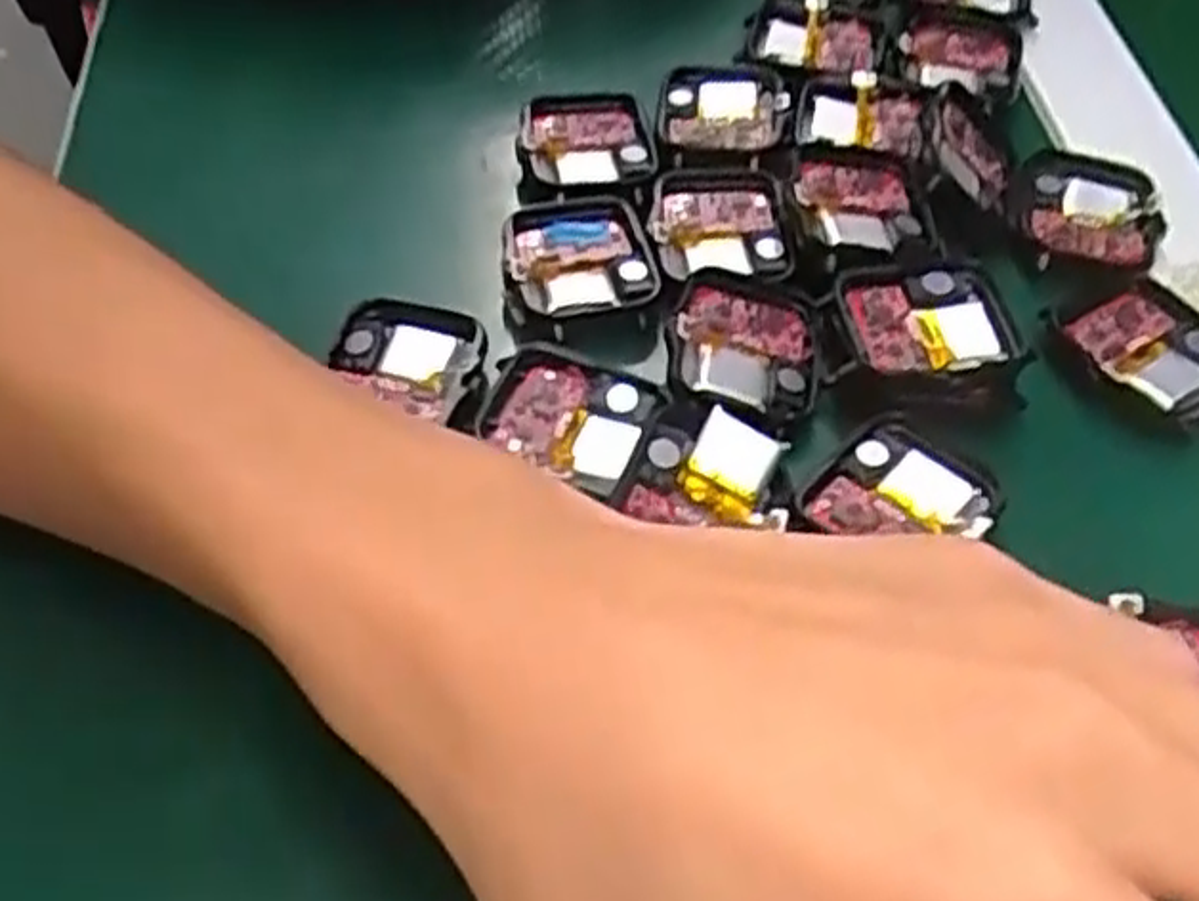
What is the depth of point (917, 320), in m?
0.294
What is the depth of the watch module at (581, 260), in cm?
31.9
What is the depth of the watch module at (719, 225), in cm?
32.8
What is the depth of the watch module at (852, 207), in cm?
32.6
